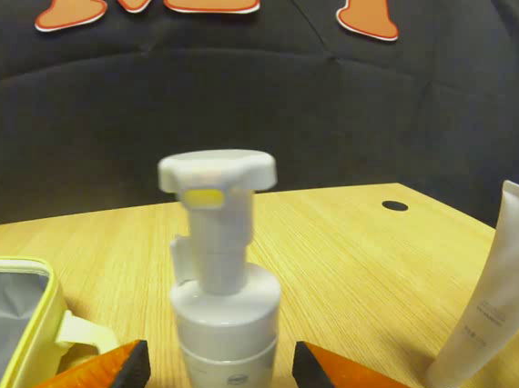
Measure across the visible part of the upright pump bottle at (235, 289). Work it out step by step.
Physical size ≈ 4.3 cm
Opposite edges: (171, 295), (279, 286)
Size in pixels = √((279 - 171)² + (295 - 286)²) = 108 px
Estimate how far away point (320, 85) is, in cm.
44.4
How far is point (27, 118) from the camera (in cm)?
38.5
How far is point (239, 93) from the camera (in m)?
0.434
